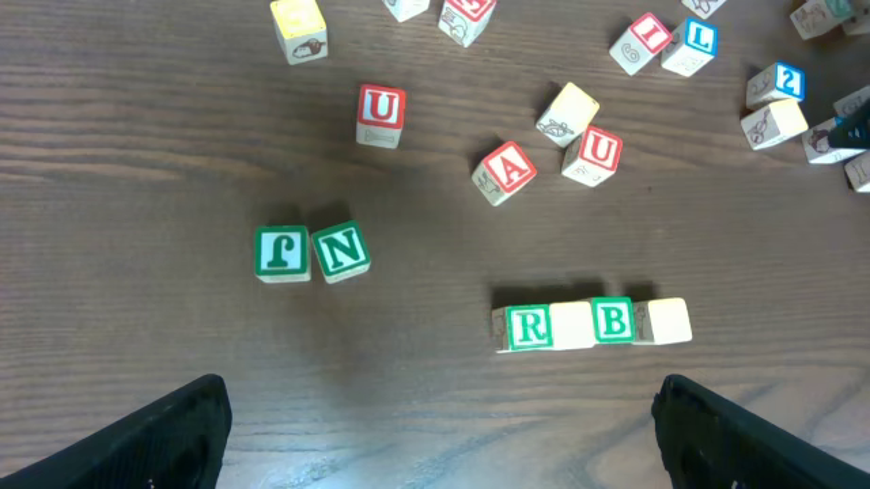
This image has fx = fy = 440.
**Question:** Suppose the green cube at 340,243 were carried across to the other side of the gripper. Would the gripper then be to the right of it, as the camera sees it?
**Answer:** no

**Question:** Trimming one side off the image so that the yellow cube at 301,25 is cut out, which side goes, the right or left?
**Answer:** left

